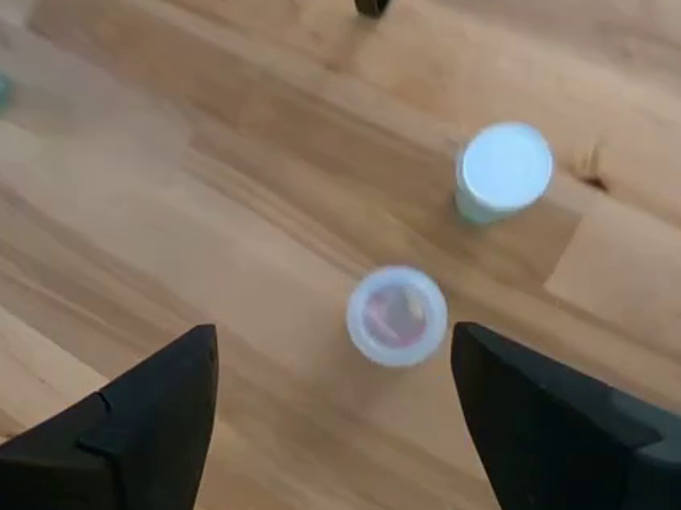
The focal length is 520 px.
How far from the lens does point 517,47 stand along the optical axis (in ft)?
0.74

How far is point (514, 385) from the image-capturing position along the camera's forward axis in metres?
0.09

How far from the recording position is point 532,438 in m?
0.08

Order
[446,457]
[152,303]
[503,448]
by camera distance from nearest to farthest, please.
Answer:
[503,448] < [446,457] < [152,303]

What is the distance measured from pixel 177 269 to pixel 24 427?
11.3cm

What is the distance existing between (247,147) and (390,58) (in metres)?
0.07

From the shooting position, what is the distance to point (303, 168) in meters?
0.24

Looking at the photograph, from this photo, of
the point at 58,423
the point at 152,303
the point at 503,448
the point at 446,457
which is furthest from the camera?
the point at 152,303

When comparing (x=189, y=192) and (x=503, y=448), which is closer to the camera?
(x=503, y=448)

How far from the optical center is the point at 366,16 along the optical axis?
0.775ft

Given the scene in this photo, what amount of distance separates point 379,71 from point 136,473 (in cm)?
20.8

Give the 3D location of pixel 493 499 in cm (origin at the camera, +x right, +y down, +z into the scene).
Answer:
(6.2, 9.9, 21.7)

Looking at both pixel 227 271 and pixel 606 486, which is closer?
pixel 606 486

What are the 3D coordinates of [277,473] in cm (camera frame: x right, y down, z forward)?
(-2.8, 9.7, 22.9)

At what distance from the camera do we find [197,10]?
247 mm

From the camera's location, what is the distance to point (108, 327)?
0.24m

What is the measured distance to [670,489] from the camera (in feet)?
0.19

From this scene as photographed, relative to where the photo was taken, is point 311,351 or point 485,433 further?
point 311,351

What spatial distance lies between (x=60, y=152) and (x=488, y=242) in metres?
0.21

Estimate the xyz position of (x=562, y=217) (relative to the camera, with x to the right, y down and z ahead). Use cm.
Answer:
(9.0, -1.5, 22.0)

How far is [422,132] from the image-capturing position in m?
0.23

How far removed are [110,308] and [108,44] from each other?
133mm

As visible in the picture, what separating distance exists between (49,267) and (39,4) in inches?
5.50
